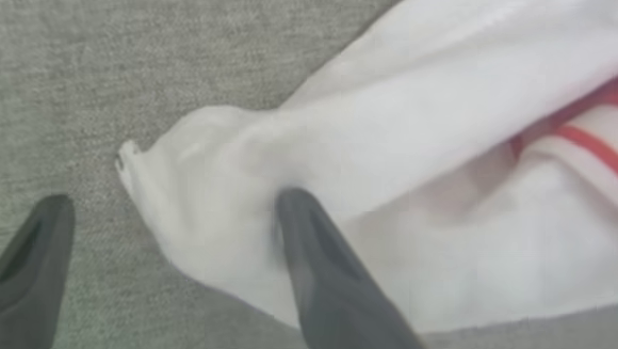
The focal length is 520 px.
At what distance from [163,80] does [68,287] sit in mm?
51

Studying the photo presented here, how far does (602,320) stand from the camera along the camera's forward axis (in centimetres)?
17.1

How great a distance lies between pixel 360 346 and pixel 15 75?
3.38 inches

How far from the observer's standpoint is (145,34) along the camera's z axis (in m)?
0.110

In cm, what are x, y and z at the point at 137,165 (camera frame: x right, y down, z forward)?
(-3.7, -0.2, 10.9)

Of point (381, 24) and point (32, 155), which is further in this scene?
point (381, 24)

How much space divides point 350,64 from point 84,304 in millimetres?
81

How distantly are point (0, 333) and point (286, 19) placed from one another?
90mm

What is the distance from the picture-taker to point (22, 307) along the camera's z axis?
0.228 ft

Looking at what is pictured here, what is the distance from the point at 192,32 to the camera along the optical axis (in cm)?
11.4

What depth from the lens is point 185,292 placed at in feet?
0.388

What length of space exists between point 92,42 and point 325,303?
2.88 inches

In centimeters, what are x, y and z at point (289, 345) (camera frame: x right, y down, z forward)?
(-0.5, 4.2, 13.0)

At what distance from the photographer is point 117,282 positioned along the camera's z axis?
0.112 m

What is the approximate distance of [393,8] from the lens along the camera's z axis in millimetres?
128

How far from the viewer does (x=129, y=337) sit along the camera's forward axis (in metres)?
0.114

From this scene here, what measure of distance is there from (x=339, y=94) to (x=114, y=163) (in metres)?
0.051

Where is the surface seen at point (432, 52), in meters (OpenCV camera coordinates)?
(0.027, -0.027, 0.124)

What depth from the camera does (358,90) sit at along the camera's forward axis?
115 mm
